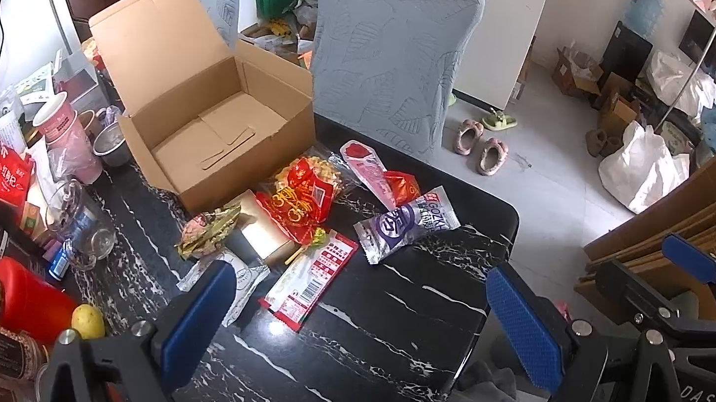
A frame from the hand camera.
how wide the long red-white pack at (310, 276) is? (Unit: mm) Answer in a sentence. In reality, the long red-white pack at (310, 276) is 51 mm wide.
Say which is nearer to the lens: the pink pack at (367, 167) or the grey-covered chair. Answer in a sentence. The nearer to the camera, of the pink pack at (367, 167) and the grey-covered chair, is the pink pack.
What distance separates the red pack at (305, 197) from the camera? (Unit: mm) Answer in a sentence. Relative to the camera, the red pack at (305, 197) sits at a depth of 372 mm.
